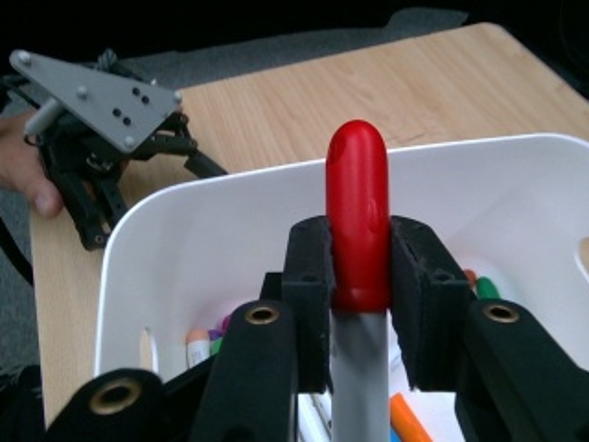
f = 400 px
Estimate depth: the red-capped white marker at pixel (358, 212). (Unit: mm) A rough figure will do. 95 mm
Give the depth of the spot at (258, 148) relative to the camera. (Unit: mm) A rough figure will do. 402 mm
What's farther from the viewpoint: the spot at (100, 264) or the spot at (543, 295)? The spot at (100, 264)
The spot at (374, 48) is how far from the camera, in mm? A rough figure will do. 494 mm
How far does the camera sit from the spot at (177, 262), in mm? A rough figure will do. 222 mm
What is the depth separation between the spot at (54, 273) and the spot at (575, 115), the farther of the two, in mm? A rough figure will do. 113 mm
